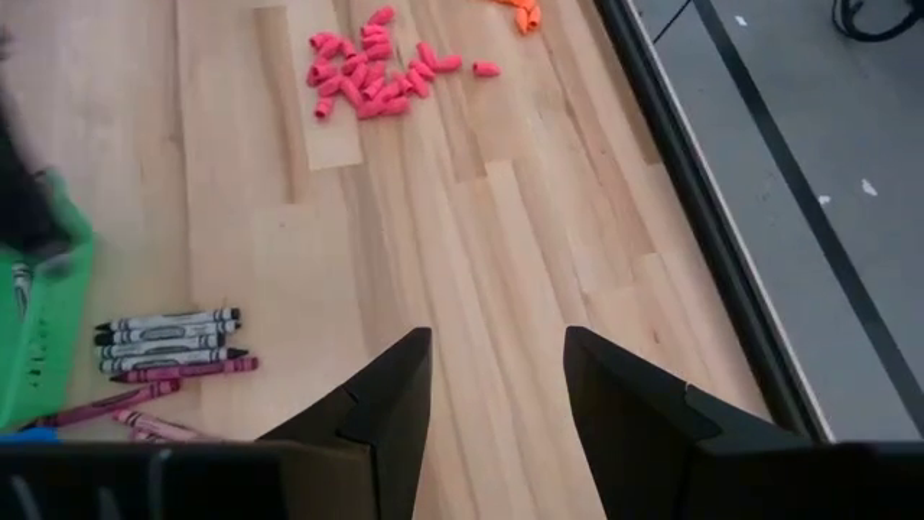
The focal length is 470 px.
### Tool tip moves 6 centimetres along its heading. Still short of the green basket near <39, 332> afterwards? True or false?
true

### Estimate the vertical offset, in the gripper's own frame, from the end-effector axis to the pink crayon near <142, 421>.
Move the gripper 13.9 centimetres down.

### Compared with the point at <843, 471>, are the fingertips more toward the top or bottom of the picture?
The fingertips are nearer the top of the picture than the point at <843, 471>.

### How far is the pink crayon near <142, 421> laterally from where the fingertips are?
Should be 20.9 centimetres to the left.

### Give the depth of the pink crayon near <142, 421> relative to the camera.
Somewhere near 29.1 centimetres.

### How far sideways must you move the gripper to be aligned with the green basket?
25.1 centimetres to the left, roughly.

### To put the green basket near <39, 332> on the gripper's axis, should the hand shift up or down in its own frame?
It's down in the gripper's frame.

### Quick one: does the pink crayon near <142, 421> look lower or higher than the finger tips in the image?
In the image, the pink crayon near <142, 421> appears lower than the finger tips.

